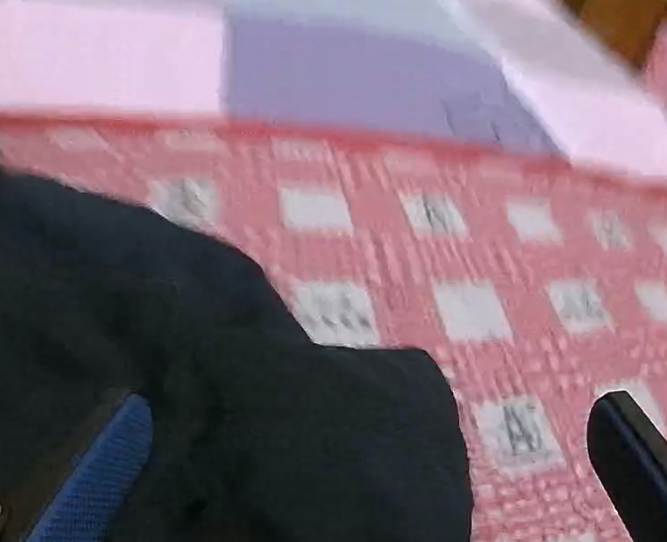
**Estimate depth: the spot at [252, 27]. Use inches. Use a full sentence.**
The estimated depth of the spot at [252, 27] from the camera is 20.4 inches.

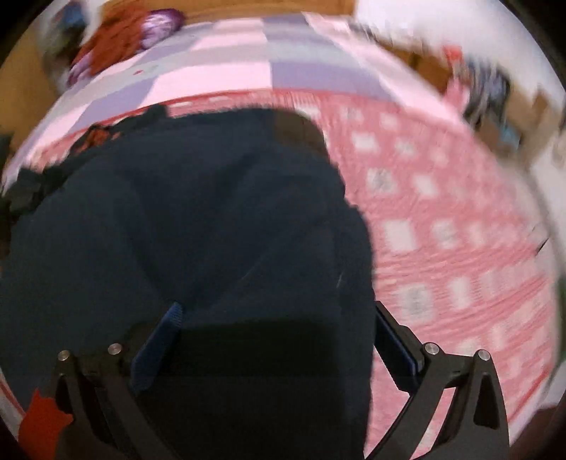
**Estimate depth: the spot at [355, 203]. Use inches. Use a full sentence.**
The estimated depth of the spot at [355, 203] from the camera is 9.0 inches.

